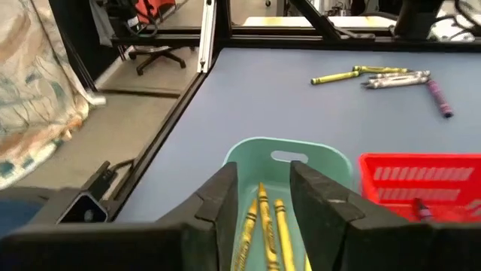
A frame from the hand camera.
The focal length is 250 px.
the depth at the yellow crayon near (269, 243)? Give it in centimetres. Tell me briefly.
Close to 20.2 centimetres.
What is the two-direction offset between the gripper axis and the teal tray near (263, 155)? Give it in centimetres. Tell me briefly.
It's 1.1 centimetres to the right and 4.4 centimetres down.
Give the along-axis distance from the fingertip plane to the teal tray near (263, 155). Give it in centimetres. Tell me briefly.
Roughly 11.6 centimetres.
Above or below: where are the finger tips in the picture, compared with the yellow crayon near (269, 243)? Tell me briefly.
In the picture, the finger tips are above the yellow crayon near (269, 243).
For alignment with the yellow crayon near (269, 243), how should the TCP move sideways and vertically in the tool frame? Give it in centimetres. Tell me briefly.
Go 1.3 centimetres to the right and 9.8 centimetres down.
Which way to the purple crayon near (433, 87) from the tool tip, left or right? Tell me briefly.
From what I can see, right.
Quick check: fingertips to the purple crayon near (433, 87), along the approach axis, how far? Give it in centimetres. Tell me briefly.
Around 25.1 centimetres to go.
